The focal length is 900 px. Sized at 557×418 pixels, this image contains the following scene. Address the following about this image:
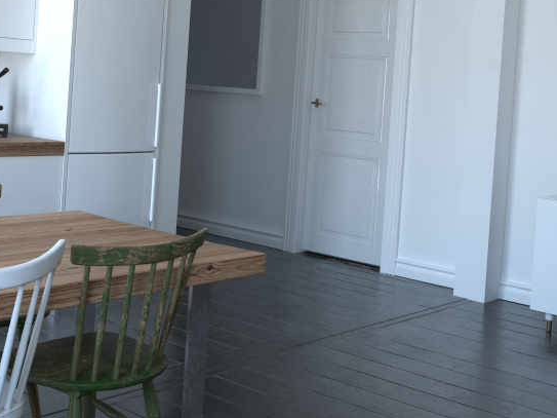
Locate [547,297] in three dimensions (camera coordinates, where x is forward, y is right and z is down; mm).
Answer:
(4859, 1451, 479)

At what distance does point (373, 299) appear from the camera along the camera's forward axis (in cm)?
551

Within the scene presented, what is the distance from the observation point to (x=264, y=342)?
4525 mm

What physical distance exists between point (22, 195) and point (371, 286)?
2.27 m

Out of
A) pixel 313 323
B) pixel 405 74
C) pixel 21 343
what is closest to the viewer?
pixel 21 343

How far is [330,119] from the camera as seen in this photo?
6.61m

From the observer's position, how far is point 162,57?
206 inches

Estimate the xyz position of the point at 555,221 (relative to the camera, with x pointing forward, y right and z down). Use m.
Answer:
(4.79, 1.49, 0.07)

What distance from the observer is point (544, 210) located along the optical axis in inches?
190

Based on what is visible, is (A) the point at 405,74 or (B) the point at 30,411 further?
(A) the point at 405,74

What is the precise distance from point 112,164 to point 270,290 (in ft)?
4.12

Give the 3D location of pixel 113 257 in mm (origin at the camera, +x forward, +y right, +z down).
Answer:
(2433, -426, 121)

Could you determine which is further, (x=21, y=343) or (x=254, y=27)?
(x=254, y=27)

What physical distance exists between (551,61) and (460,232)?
47.4 inches

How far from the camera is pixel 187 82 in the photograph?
7550 millimetres

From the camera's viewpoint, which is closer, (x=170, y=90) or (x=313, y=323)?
(x=313, y=323)

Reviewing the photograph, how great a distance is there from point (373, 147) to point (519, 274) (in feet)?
4.62

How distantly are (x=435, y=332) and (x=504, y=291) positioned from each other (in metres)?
0.99

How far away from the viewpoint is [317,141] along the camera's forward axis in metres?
6.71

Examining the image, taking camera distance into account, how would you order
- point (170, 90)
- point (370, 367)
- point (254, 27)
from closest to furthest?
point (370, 367)
point (170, 90)
point (254, 27)

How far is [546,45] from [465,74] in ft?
1.97

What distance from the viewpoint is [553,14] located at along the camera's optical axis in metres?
5.28

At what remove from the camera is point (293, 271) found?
20.3 feet
